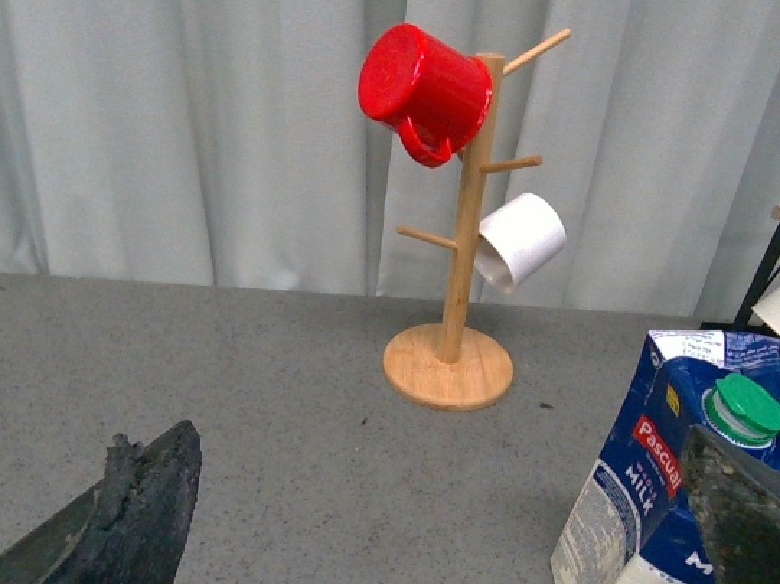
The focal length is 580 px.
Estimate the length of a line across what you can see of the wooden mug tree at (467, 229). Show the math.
True size ≈ 29.2 cm
Edges: (437, 406), (497, 55)
Apparent size = √((497 − 437)² + (406 − 55)²) = 356 px
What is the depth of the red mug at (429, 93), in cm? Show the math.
True size ≈ 9.3 cm
Edges: (376, 43), (474, 135)
Apparent size = √((474 − 376)² + (135 − 43)²) = 134 px
Depth = focal length × true size ÷ apparent size = 580 × 9.3 ÷ 134 = 40.3 cm
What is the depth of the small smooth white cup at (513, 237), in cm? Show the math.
True size ≈ 6.1 cm
Edges: (492, 213), (538, 265)
Apparent size = √((538 − 492)² + (265 − 213)²) = 69 px
Depth = focal length × true size ÷ apparent size = 580 × 6.1 ÷ 69 = 51.3 cm
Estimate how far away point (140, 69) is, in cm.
56.2
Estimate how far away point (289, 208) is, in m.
0.644
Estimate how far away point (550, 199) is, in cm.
61.3
